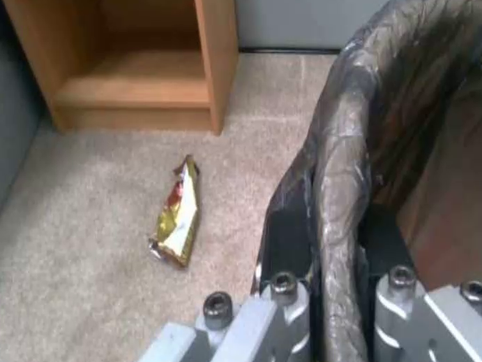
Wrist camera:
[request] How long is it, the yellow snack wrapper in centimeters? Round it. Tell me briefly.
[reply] Probably 18cm.
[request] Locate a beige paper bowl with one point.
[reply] No beige paper bowl in view, so I can't say.
